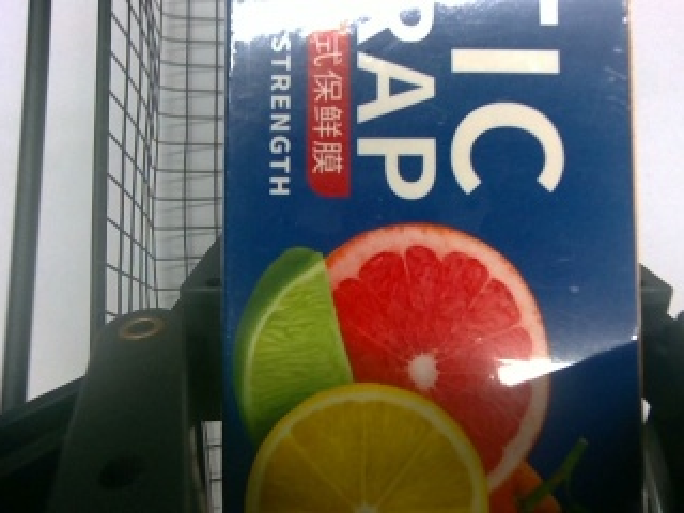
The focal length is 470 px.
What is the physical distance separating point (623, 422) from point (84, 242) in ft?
0.68

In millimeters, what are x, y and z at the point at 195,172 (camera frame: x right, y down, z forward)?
(-65, -38, 212)

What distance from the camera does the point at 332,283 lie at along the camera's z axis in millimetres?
68

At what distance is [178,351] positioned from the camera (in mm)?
70

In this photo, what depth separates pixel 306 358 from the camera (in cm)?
6.7

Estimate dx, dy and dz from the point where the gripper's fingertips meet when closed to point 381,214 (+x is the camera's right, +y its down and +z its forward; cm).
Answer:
(-0.6, -0.2, -3.9)

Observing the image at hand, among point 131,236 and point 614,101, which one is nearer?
point 614,101

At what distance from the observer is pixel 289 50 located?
0.07 m

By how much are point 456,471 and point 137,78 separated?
220 mm

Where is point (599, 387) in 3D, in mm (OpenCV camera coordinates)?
(38, 19, 65)

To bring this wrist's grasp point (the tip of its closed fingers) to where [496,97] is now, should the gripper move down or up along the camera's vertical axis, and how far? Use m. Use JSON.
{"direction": "up", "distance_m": 0.020}

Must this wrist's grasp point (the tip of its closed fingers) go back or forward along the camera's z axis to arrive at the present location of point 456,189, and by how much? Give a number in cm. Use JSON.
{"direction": "back", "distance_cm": 3.9}

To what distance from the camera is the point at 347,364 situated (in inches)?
2.63

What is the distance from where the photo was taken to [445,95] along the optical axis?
0.07 metres

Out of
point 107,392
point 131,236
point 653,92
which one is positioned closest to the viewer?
point 107,392

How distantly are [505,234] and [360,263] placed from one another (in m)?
0.02

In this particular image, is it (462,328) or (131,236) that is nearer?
(462,328)

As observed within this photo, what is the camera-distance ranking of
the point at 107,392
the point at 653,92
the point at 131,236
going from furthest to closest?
the point at 653,92 > the point at 131,236 > the point at 107,392

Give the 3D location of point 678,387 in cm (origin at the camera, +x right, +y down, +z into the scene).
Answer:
(5.0, 1.9, 6.5)

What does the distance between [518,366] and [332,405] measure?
27 mm

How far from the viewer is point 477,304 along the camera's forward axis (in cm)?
6.7

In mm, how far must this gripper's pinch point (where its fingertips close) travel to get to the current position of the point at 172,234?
131

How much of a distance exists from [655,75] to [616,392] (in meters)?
0.25

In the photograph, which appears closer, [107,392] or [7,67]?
[107,392]

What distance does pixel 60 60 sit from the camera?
21.8cm

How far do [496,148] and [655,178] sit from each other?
0.21 metres

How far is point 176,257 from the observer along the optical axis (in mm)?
204
